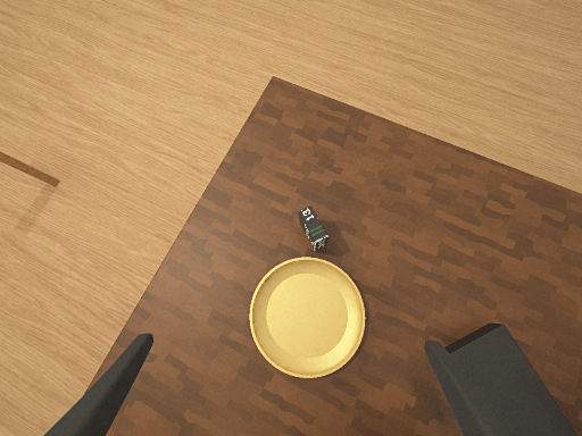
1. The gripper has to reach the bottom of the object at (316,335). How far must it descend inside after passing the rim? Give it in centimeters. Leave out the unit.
1.1
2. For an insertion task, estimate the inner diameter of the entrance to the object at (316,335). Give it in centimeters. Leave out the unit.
13.2
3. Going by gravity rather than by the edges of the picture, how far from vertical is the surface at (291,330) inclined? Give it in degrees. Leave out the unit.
90
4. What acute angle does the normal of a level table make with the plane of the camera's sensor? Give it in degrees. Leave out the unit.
74
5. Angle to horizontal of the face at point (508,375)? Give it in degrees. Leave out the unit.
0
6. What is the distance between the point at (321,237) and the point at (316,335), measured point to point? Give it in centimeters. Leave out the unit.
12.3
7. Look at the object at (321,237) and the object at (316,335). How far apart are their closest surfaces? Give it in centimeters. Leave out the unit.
1.0
